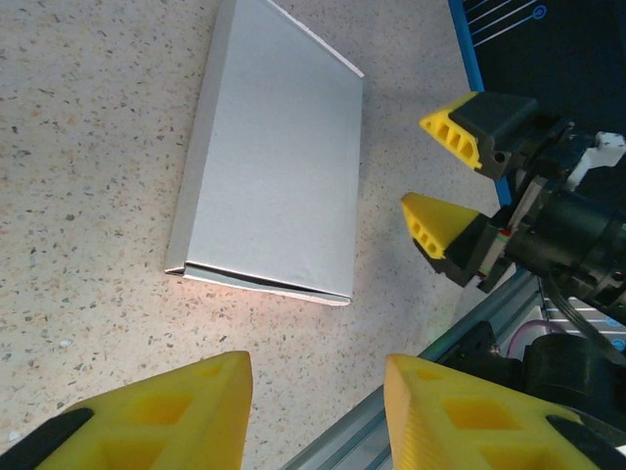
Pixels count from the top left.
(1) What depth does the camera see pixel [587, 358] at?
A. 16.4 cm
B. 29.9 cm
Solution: B. 29.9 cm
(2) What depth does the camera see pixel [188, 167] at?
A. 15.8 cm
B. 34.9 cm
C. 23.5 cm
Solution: C. 23.5 cm
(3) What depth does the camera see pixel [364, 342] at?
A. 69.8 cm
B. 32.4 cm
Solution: B. 32.4 cm
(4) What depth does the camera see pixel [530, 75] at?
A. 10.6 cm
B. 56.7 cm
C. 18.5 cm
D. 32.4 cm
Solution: B. 56.7 cm
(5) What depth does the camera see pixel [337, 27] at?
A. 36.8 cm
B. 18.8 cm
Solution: A. 36.8 cm
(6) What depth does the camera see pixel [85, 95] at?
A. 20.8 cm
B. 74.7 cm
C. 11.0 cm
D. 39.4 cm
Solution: A. 20.8 cm
